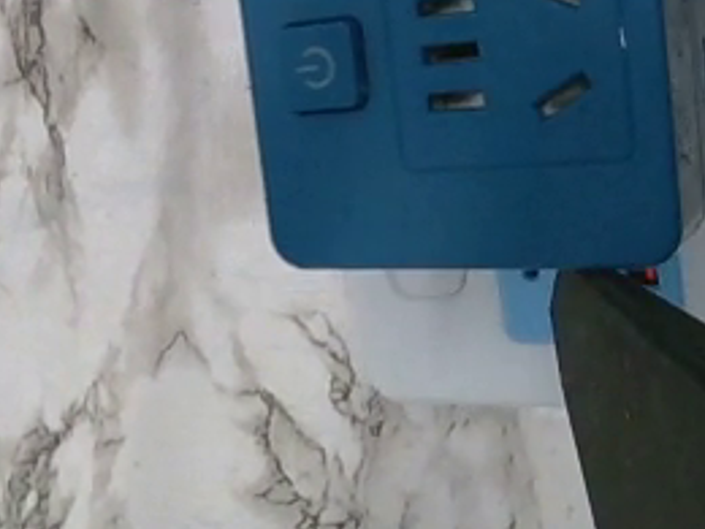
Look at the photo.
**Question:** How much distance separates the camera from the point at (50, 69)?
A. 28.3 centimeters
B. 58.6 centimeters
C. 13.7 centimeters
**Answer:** A. 28.3 centimeters

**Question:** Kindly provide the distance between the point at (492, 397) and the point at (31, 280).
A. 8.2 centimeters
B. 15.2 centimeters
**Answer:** B. 15.2 centimeters

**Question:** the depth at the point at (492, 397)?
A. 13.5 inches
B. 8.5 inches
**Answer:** B. 8.5 inches

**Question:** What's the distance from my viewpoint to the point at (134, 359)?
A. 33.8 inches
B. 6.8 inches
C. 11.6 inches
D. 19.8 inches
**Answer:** C. 11.6 inches

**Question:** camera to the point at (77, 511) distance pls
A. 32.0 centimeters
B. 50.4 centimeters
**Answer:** A. 32.0 centimeters

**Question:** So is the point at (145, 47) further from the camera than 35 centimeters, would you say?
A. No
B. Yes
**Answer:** A. No

